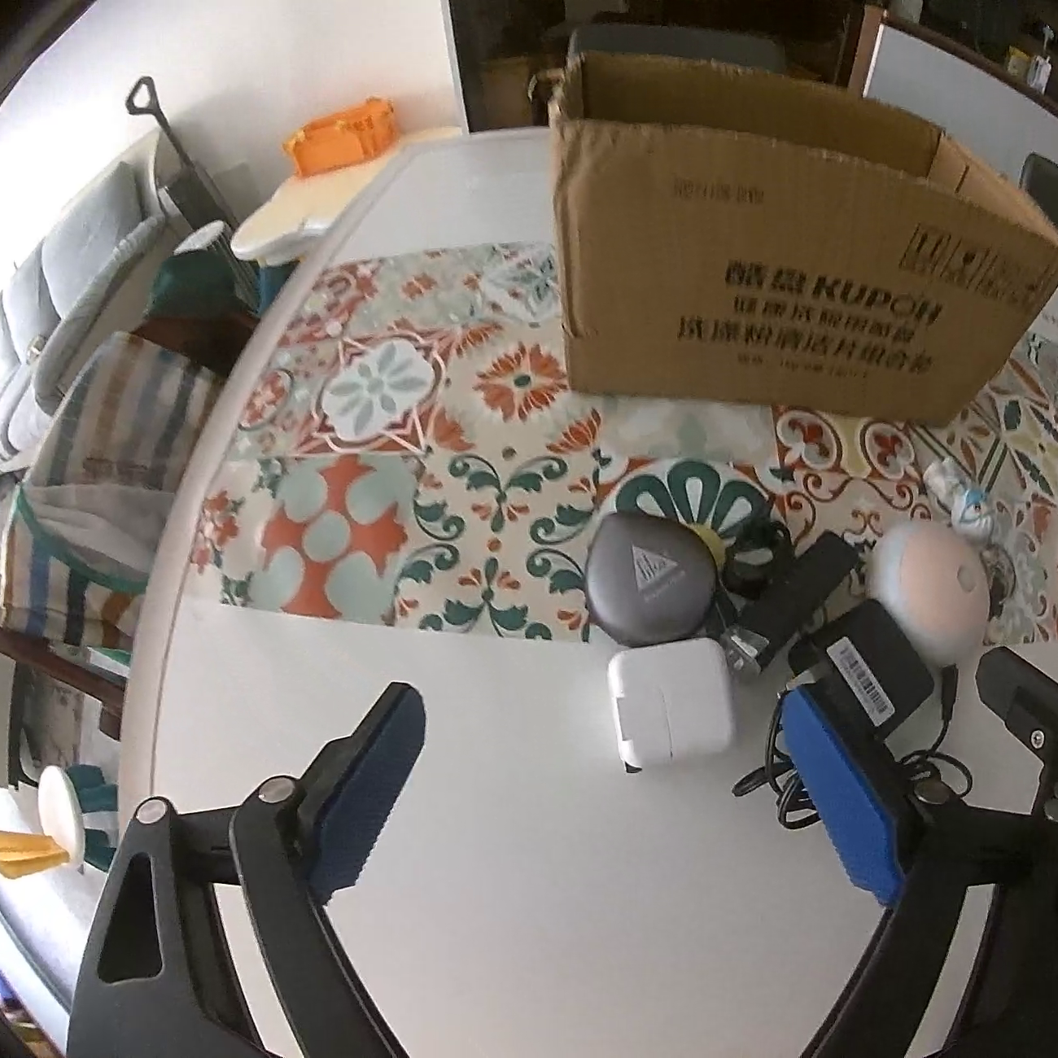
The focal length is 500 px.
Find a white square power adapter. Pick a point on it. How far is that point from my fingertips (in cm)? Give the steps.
Where the fingertips would meet: at (601, 683), depth ≈ 13.1 cm
White square power adapter: at (673, 703), depth ≈ 17.1 cm
Ahead = object depth − fingertip depth = 17.1 − 13.1 = 4.0 cm
Right of the fingertips ≈ 2.5 cm
Down from the fingertips ≈ 1.8 cm
Total distance = √(ahead² + right² + down²) = √(4.0² + 2.5² + 1.8²) = 5.0 cm
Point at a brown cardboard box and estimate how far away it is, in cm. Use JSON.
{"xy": [763, 237], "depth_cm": 15.1}
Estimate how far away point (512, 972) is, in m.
0.153
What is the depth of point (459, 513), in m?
0.233
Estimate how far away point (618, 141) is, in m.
0.119
